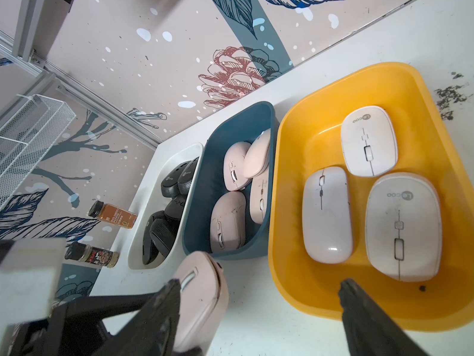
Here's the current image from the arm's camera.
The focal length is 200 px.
Q1. What would it take, sideways and vertically, for the arm to point at the blue bin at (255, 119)? Reply in plain English.
A1. Approximately 1.3 centimeters to the left and 0.5 centimeters up.

Q2. By how much should the gripper move forward to bring its tips level with the blue bin? Reply in plain English.
A2. It's 31.6 centimeters.

